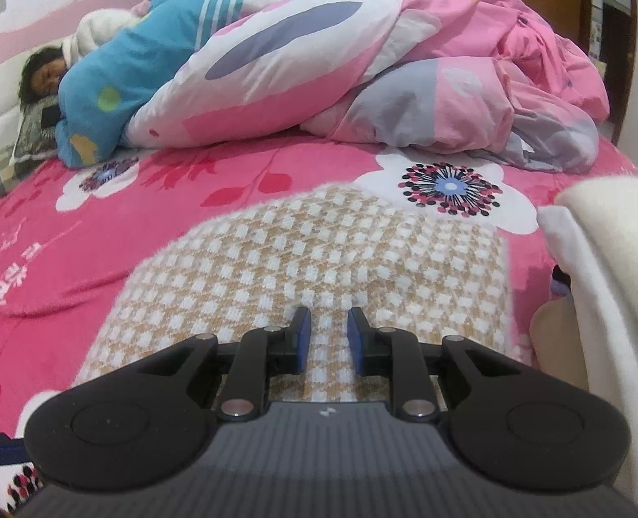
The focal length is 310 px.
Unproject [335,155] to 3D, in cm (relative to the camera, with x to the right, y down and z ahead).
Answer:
(2.1, -13.7, 39.5)

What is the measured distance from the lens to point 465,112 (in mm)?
310

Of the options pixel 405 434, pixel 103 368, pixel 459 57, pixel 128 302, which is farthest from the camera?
pixel 459 57

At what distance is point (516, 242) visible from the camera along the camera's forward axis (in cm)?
23.9

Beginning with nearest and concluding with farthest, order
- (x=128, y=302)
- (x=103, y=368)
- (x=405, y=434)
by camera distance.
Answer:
(x=405, y=434)
(x=103, y=368)
(x=128, y=302)

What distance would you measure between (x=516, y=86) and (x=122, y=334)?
0.477 m

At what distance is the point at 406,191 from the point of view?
318mm

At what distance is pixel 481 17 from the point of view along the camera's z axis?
375mm

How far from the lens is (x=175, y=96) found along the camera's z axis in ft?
1.154

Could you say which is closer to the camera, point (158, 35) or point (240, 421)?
point (240, 421)

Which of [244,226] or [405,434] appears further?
[244,226]

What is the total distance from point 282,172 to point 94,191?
1.019 ft

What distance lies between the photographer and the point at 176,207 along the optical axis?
32.8 cm

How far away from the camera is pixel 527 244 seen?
9.24 inches

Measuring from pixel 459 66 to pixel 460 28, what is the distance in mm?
157

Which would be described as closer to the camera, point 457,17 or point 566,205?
point 566,205

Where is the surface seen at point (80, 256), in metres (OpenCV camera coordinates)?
(-0.266, -0.001, 0.270)

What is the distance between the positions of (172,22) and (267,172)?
0.349m

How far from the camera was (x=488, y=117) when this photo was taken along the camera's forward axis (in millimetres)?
306

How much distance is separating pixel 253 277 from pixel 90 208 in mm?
366

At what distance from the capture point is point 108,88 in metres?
0.390

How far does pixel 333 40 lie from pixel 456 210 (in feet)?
0.861

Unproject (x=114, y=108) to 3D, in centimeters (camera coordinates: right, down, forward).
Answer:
(-36.5, -26.4, 41.3)
